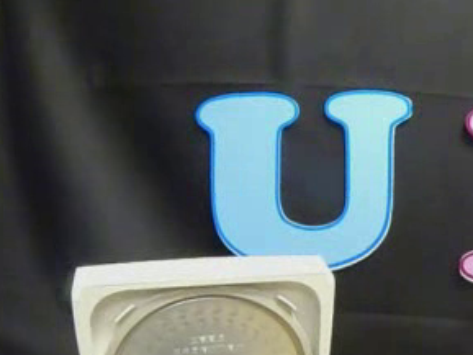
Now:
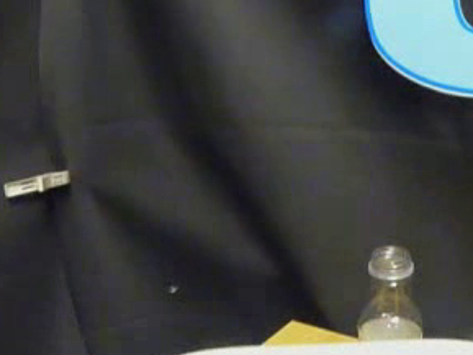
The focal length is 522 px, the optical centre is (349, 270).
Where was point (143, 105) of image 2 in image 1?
[34, 268]
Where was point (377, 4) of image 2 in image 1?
[220, 201]
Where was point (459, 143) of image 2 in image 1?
hidden
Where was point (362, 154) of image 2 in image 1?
hidden
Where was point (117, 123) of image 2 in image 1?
[11, 280]
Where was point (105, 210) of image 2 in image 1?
out of view
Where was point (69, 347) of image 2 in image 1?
out of view
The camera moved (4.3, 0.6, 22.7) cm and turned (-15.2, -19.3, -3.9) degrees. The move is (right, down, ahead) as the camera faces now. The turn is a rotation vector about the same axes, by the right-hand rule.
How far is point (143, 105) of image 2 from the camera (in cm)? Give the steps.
Match in image 1: (34, 268)
Lens distortion: too large to triangulate
Estimated depth ≈ 67.6 cm
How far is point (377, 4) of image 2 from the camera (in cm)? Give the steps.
Match in image 1: (220, 201)
Lens distortion: too large to triangulate
Estimated depth ≈ 50.4 cm
